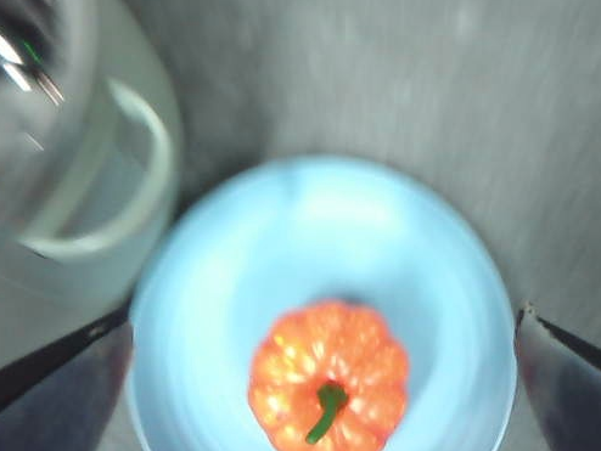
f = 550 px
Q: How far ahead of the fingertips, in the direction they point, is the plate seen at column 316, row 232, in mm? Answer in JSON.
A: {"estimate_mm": 180}
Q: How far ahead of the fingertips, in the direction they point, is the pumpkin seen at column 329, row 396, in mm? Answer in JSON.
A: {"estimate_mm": 80}
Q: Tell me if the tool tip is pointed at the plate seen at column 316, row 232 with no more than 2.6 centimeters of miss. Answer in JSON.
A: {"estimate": false}
